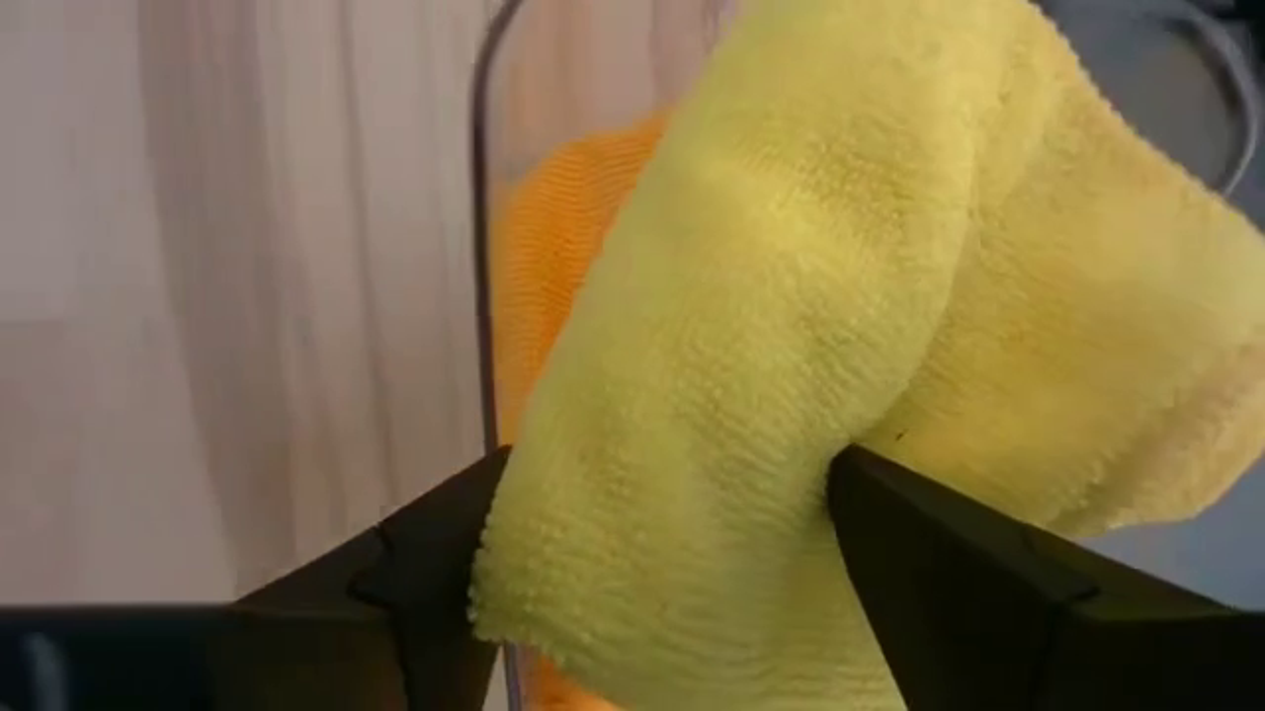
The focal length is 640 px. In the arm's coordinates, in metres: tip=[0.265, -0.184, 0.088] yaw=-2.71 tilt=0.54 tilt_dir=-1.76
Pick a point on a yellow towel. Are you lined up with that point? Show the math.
Yellow towel: pixel (831, 338)
Where the gripper would land: (689, 468)
Gap right in the image ≈ 0.011 m
Gap up in the image ≈ 0.020 m
Image right, in the arm's axes = (cos(yaw), sin(yaw)) = (cos(-2.71), sin(-2.71)) = (-0.908, -0.418)
Image up, in the arm's axes = (-sin(yaw), cos(yaw)) = (0.418, -0.908)
Move = gap right · image right + gap up · image up = 0.011 · (-0.908, -0.418) + 0.020 · (0.418, -0.908) = (-0.002, -0.023) m
Goal = tip + move = (0.265, -0.184) + (-0.002, -0.023) = (0.263, -0.207) m
Length of the move = √((-0.002)² + (-0.023)²) = 0.023 m
Lined up (within 0.02 m)? 0.023 ≥ 0.02, so no
